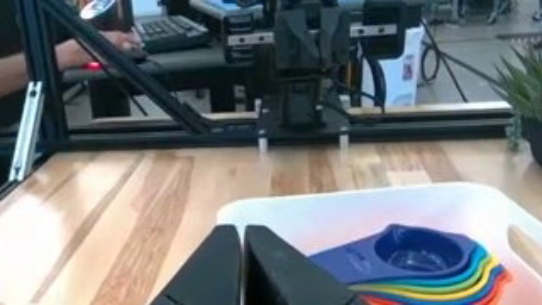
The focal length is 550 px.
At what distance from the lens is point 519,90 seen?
65.8 cm

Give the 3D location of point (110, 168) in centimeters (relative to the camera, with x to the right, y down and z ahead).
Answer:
(-21.5, 2.2, 71.7)

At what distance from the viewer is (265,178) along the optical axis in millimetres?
666

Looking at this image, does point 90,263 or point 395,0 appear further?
point 395,0

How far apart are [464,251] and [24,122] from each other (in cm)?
59.5

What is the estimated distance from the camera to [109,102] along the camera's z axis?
1054 millimetres

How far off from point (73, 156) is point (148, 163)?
0.127m

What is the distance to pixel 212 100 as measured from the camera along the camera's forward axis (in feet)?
3.858

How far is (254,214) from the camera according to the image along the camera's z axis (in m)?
0.389

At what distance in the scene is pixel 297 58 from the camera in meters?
0.586

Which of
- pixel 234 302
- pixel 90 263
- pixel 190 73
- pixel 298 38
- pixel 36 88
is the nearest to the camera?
pixel 234 302

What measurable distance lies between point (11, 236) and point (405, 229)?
0.385m

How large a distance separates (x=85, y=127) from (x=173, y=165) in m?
0.207

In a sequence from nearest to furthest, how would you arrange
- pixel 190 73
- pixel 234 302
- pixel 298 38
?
1. pixel 234 302
2. pixel 298 38
3. pixel 190 73

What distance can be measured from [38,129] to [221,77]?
1.634 feet

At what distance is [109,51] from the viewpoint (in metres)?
0.776

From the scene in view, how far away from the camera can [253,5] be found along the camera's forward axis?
0.594 m

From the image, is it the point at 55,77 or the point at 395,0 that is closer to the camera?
the point at 395,0

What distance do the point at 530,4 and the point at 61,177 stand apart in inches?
162.05

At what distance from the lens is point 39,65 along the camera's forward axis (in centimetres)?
74.9

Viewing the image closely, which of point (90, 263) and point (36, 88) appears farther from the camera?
point (36, 88)

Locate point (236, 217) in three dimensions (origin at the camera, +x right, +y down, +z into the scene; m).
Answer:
(-0.025, 0.045, 0.386)

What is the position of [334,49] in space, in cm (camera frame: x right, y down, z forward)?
(6.3, -10.6, 58.5)
